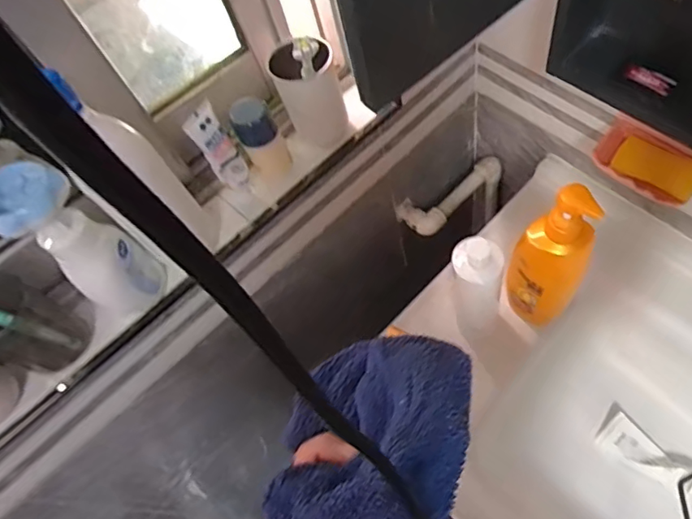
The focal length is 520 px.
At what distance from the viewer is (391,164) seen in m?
0.791

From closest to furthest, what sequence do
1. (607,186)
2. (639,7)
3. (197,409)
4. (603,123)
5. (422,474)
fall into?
(422,474) < (639,7) < (603,123) < (607,186) < (197,409)

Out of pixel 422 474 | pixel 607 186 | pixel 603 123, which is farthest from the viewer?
pixel 607 186

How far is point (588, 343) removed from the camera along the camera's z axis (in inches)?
29.32

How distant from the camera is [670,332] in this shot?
712 millimetres

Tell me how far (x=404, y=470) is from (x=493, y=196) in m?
0.770

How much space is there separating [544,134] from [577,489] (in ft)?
1.783

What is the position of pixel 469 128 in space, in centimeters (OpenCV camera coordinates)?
(22.4, -23.4, 91.0)

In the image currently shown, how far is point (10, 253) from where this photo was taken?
0.599 metres

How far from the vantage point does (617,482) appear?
690mm

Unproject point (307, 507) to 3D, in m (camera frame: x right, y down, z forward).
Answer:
(-0.020, 0.146, 0.313)

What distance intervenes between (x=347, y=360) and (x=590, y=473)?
52.3 cm

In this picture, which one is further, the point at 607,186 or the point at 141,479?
the point at 141,479

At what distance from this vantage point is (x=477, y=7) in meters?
0.363

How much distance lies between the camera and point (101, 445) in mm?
705

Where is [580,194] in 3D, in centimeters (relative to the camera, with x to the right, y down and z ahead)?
(23.1, -6.4, 48.1)

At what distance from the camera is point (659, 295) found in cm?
71.2

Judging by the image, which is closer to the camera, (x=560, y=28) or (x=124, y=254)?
(x=560, y=28)

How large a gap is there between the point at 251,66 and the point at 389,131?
19.7cm

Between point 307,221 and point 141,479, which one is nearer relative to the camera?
point 307,221

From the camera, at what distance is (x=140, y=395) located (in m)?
0.698

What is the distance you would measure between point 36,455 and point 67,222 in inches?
11.31

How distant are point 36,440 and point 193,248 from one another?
0.659 meters
